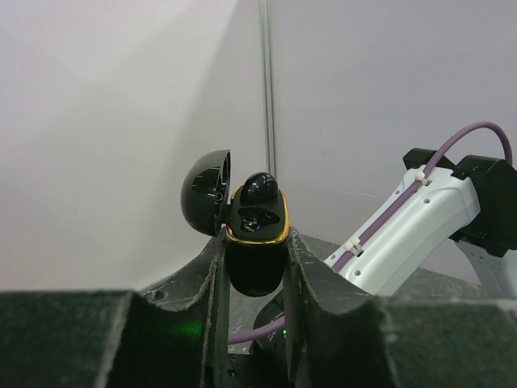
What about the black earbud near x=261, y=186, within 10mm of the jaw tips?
No
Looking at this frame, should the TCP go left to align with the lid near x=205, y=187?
Yes
